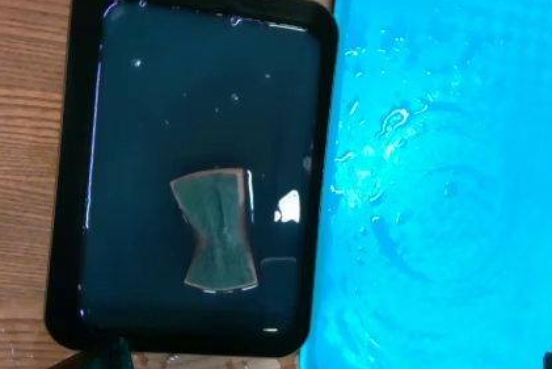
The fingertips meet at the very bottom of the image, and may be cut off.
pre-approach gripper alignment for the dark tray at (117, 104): left by 17.2 cm; up by 0.2 cm
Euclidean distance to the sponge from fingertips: 24.6 cm
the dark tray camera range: 32.7 cm
